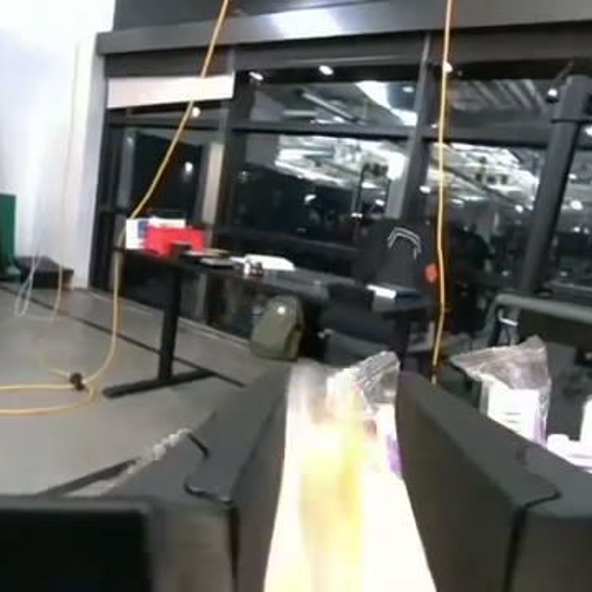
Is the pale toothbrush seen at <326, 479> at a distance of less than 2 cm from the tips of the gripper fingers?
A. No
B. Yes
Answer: A
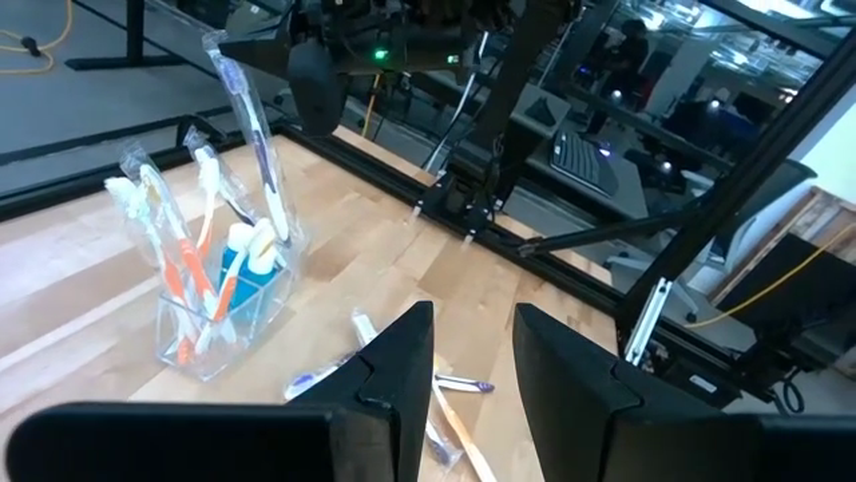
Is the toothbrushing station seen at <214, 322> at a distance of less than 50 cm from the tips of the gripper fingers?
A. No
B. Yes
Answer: B
